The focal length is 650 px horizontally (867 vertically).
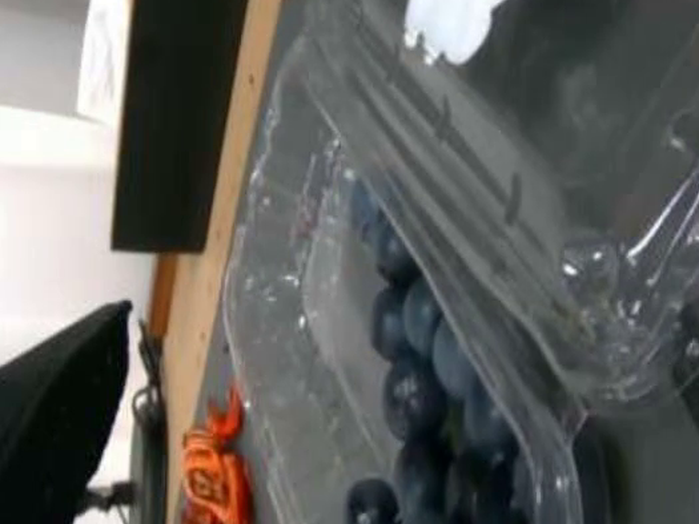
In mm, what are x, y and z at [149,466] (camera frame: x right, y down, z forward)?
(-211, 162, 674)

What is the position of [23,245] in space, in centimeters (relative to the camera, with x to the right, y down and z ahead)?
(-34.2, -1.3, 67.5)

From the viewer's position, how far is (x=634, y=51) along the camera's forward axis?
0.143 meters

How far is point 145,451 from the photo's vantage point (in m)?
0.684

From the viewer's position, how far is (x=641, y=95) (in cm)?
14.1

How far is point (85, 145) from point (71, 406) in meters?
0.600

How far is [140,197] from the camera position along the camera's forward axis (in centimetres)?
50.6

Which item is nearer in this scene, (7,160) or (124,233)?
(124,233)

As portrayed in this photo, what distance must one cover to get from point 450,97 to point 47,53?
597 millimetres

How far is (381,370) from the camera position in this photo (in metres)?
0.237

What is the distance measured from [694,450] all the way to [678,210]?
0.035 meters

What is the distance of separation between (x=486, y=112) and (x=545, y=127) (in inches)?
1.03

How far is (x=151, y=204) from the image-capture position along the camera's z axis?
0.512 metres

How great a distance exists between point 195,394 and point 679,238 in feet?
1.607

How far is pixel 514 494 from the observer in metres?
0.145

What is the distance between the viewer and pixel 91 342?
0.340 ft

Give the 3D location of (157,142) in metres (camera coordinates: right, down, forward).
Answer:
(-0.144, -0.067, 0.487)

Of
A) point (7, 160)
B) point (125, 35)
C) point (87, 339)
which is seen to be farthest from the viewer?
point (7, 160)

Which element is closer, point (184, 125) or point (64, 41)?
point (184, 125)

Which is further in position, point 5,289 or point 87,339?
point 5,289

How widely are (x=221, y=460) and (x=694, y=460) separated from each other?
323 millimetres

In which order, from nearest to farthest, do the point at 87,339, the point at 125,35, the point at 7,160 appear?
the point at 87,339
the point at 125,35
the point at 7,160

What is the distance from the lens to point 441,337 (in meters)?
0.172
